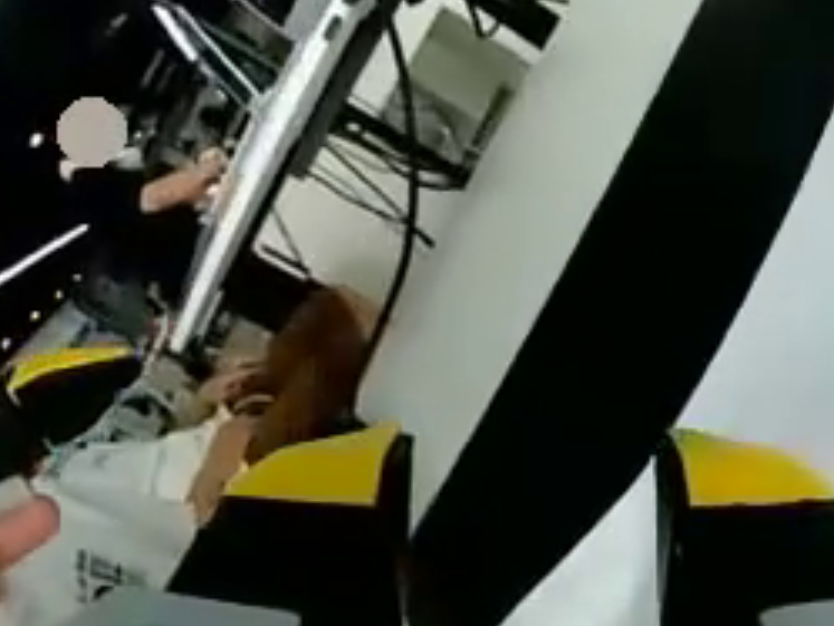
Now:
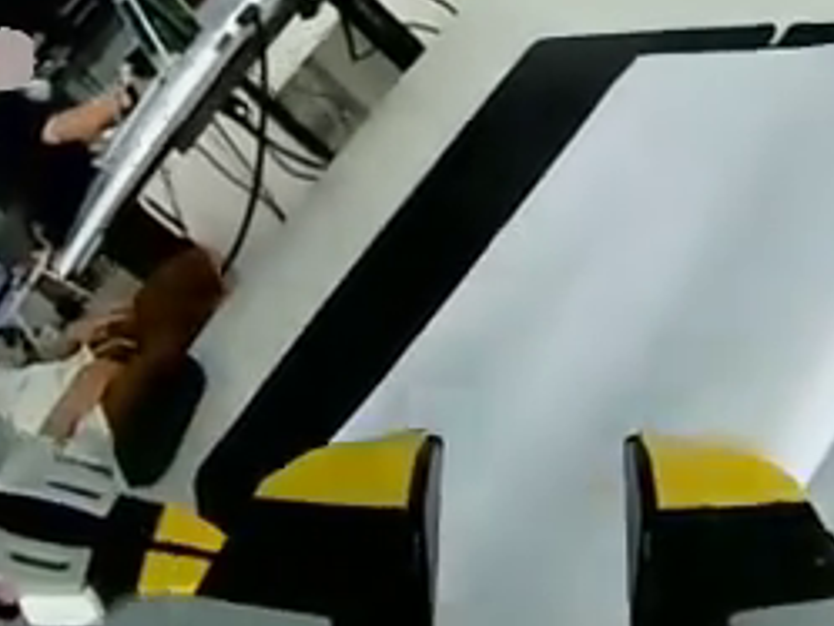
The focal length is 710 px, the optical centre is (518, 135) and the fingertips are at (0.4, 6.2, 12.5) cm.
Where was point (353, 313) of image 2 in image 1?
[584, 315]
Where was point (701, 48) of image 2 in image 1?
out of view
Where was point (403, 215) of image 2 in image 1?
[622, 182]
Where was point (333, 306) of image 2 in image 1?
[554, 309]
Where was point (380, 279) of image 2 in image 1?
[612, 269]
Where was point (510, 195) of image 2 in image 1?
[807, 114]
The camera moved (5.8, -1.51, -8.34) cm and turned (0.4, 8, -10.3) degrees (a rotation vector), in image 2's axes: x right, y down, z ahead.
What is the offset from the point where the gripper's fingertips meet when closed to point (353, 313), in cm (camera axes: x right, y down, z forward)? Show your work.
In image 1: (584, 315)
Lens distortion: too large to triangulate
Depth by eye ≈ 33.0 cm
Right of the camera ≈ -8.0 cm
Down from the camera ≈ 8.6 cm
From the fingertips = (right, down, depth) − fingertips = (-8.0, 8.6, 33.0) − (0.4, 6.2, 12.5) = (-8.4, 2.4, 20.5) cm
Would closing now pinch that exact spot? no
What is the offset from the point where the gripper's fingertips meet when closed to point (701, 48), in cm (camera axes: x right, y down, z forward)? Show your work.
In image 1: out of view, so can't triangulate
Depth by eye ≈ 27.8 cm
Right of the camera ≈ 7.4 cm
Down from the camera ≈ -3.5 cm
From the fingertips = (right, down, depth) − fingertips = (7.4, -3.5, 27.8) − (0.4, 6.2, 12.5) = (7.0, -9.7, 15.3) cm
Would closing now pinch that exact spot? no
